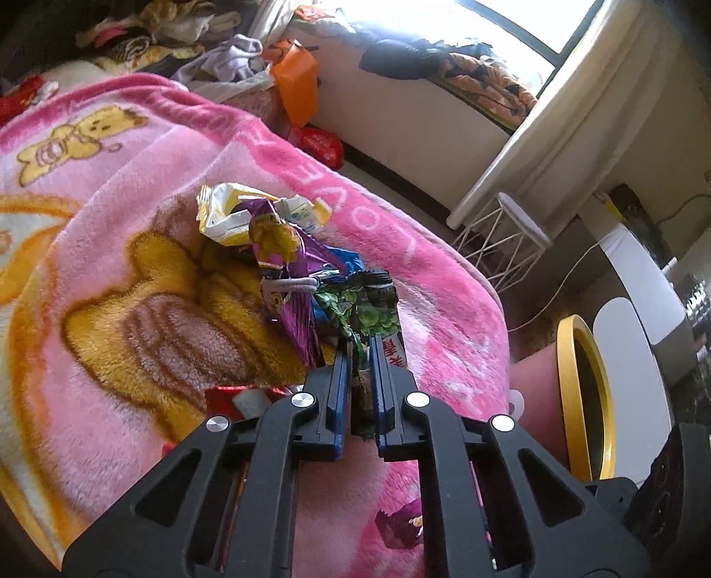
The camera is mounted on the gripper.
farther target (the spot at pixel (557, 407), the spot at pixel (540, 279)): spot at pixel (540, 279)
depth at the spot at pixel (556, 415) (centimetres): 19
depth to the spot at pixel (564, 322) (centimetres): 26
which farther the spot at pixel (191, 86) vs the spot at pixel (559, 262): spot at pixel (559, 262)
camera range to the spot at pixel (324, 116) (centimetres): 136
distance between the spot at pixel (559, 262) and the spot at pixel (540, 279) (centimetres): 16
